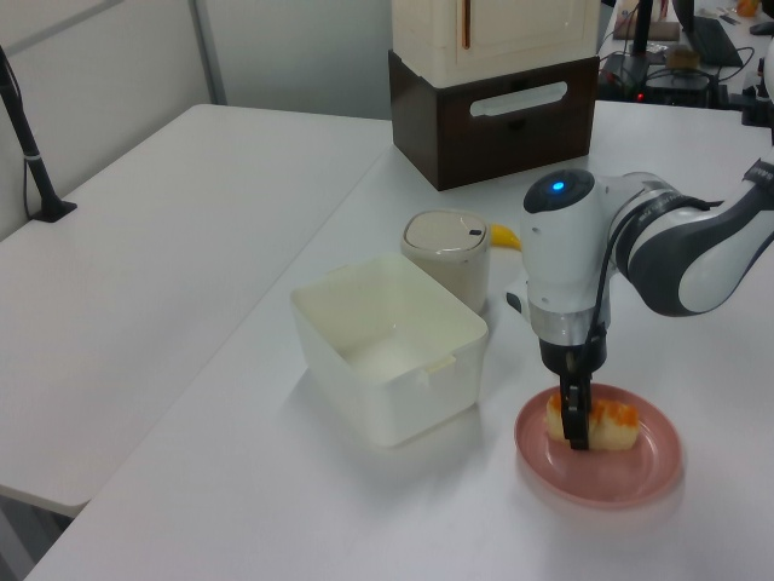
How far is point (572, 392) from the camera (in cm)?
84.7
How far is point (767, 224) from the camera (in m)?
0.670
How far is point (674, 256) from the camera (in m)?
0.669
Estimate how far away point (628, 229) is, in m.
0.725
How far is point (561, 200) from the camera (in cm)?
71.1
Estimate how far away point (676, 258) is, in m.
0.668
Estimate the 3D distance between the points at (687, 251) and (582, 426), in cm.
26.4
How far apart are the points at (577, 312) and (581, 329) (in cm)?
2.4
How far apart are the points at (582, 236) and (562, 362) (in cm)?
17.3
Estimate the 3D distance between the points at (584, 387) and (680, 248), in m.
0.252
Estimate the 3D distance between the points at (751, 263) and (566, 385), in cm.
24.8
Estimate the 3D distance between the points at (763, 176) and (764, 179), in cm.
0.4
